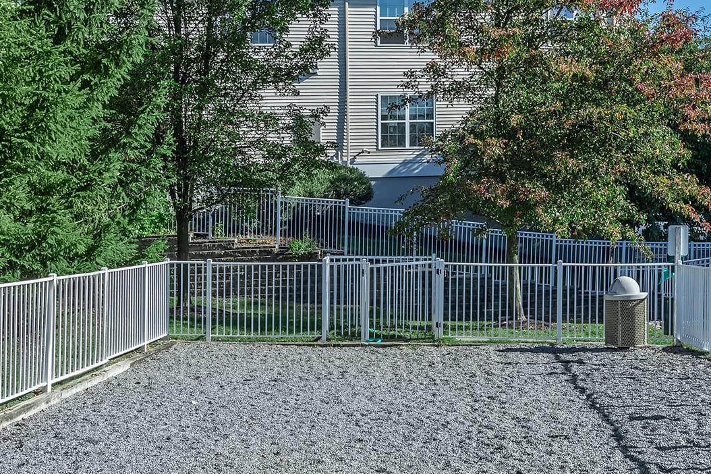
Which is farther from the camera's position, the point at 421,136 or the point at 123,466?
the point at 421,136

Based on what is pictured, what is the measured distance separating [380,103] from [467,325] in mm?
16727

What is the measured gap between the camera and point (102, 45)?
634 inches

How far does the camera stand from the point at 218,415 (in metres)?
10.00

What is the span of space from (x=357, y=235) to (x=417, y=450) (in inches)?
655

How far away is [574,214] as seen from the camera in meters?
15.9

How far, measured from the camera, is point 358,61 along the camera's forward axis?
3161 centimetres

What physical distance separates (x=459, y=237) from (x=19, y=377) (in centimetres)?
1626

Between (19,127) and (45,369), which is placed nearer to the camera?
(45,369)

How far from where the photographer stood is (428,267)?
51.5 feet

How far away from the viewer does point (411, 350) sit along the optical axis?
579 inches

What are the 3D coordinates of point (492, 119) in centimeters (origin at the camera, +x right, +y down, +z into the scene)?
(235, -202, 1597)

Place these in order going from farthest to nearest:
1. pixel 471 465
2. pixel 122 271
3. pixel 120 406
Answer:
pixel 122 271, pixel 120 406, pixel 471 465

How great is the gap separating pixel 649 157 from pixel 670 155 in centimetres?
36

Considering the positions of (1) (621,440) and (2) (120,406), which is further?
(2) (120,406)

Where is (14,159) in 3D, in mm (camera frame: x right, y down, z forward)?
(-5170, -1183, 14623)

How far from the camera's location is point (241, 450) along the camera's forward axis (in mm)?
8465

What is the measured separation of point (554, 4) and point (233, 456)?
11037mm

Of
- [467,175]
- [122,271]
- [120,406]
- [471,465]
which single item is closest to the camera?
[471,465]

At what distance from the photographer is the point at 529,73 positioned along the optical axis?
52.8 ft

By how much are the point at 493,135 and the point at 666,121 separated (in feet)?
11.9

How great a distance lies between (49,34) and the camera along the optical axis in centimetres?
1527

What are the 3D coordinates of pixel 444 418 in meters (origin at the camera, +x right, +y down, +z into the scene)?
(0.94, 1.88, 9.72)
